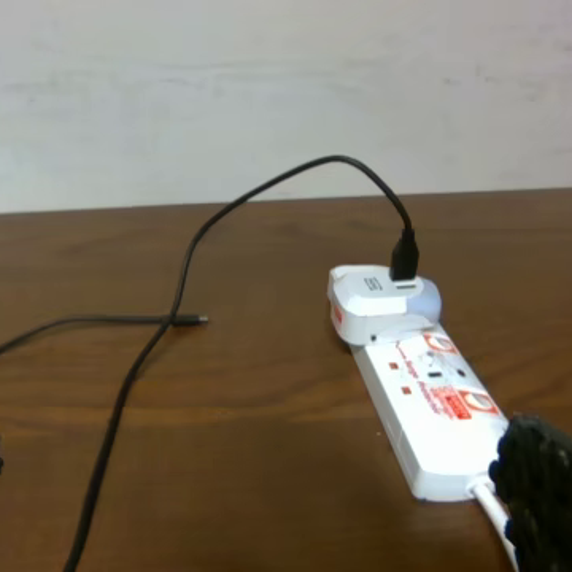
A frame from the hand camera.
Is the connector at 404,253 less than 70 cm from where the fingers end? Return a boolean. true
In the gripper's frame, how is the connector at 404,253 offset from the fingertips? right: 11.5 cm / down: 5.3 cm / forward: 25.0 cm
